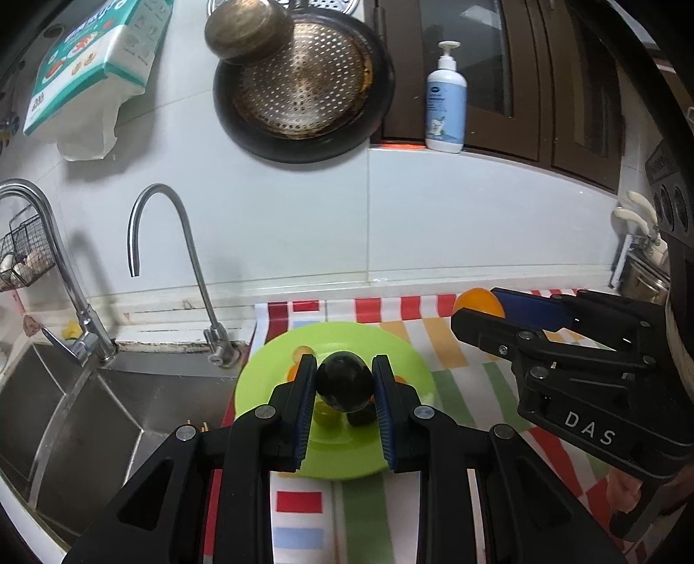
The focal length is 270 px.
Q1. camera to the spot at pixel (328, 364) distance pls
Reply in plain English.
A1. The spot at pixel (328, 364) lies at roughly 4 inches from the camera.

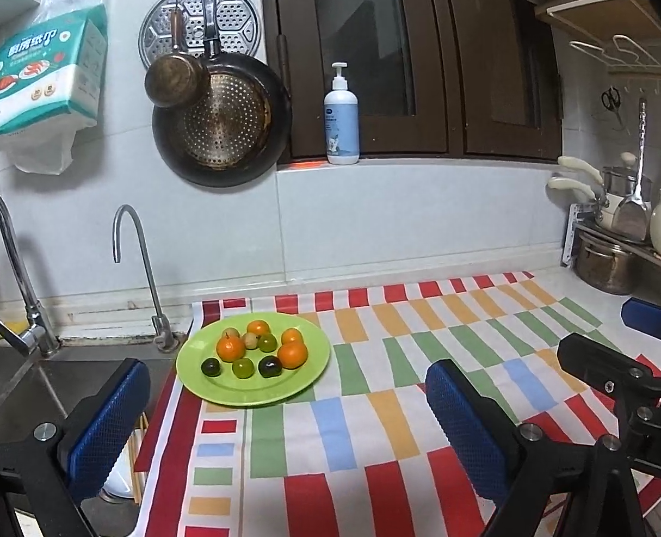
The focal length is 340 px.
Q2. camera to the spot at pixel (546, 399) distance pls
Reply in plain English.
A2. The spot at pixel (546, 399) lies at roughly 14 inches from the camera.

